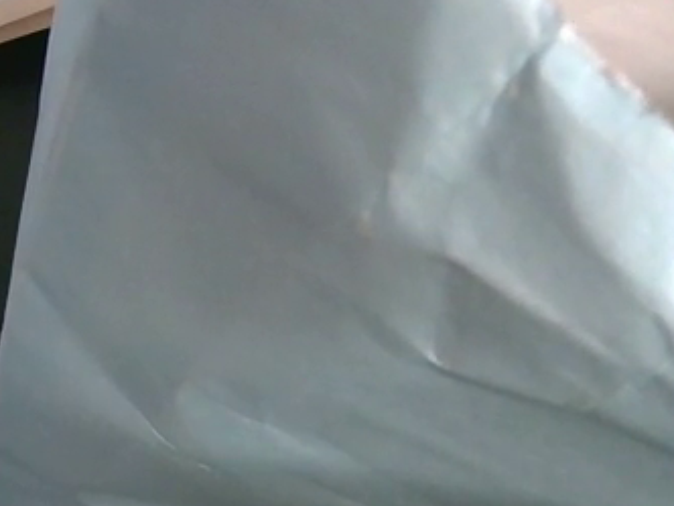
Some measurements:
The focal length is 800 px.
Checking: how far is point x=441, y=446 from point x=7, y=181, in centimetres? A rough figure will do. Don't use digits.
Answer:
twenty-eight centimetres
Checking: how far is point x=3, y=139 from point x=307, y=458, in centimetres? A rough figure will do. Don't use digits.
Answer:
twenty-seven centimetres
Checking: how far is point x=130, y=346 from point x=417, y=504, in centimetres? A rough figure will do. Don't use digits.
Answer:
four centimetres
Figure out whether point x=7, y=181 or point x=130, y=346 is nearer the camera.
Answer:
point x=130, y=346
